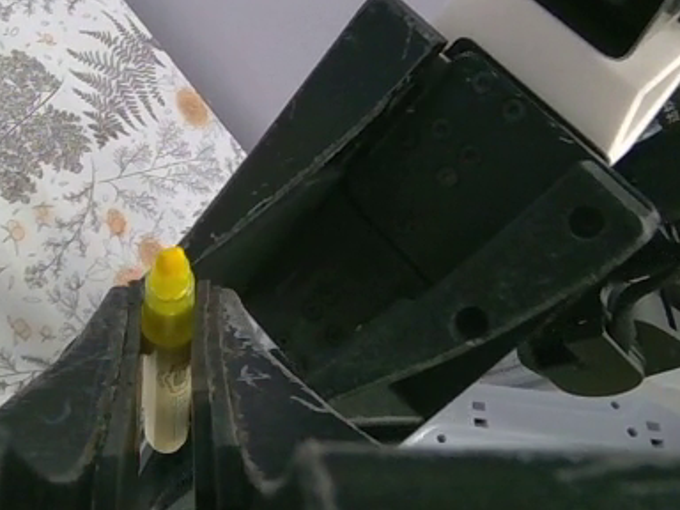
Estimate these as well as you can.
How far from the pale yellow pen at 167,301 is point 18,289? A rough figure will do. -> 40 centimeters
What's the z-distance of the pale yellow pen at 167,301 from the camera? A rough figure will do. -> 12 centimeters
Could you estimate how far point 445,291 is from the camera? A rough figure will do. -> 18 centimeters
camera distance: point 18,289 less than point 213,128? -> yes
Relative to the camera, is point 664,139 nearer than point 620,11? -> no
In this picture, how far from the camera is point 181,4? A rough figure will do. -> 69 centimeters
What's the depth of point 176,92 in this frame? A rough figure will do. -> 68 centimeters
What distance is there between point 445,291 and point 181,4? A rough figure will do. -> 59 centimeters
